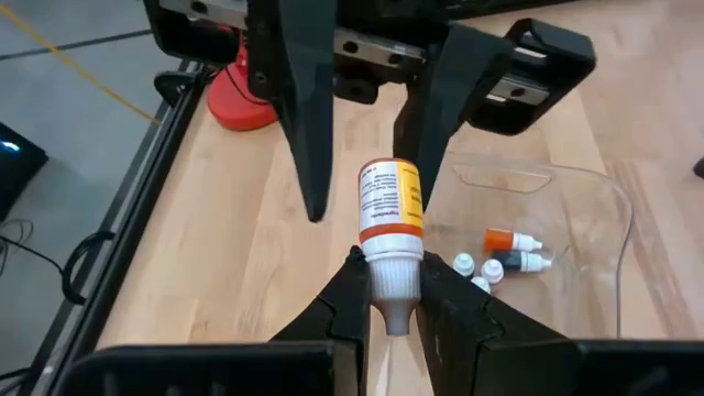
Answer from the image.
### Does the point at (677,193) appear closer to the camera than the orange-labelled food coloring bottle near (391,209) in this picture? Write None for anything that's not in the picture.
no

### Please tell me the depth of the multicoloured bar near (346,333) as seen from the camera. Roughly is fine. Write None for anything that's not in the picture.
None

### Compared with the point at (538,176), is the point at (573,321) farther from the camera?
no

